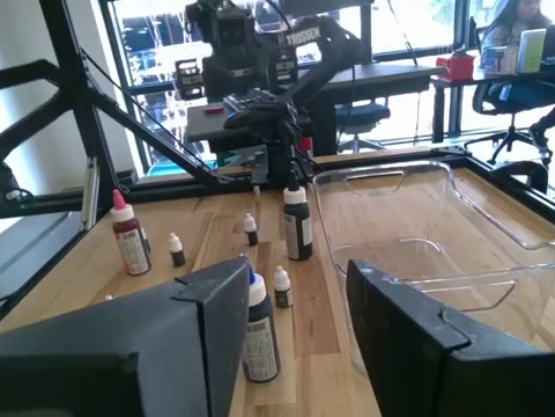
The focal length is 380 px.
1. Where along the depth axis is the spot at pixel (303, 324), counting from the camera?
0.39 m
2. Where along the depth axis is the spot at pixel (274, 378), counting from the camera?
0.33 m
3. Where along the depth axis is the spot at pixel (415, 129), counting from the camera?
3.14 m
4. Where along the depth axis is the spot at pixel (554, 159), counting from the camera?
3.00 m
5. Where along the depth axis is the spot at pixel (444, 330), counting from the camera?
0.07 m
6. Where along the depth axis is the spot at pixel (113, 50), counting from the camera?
3.35 m
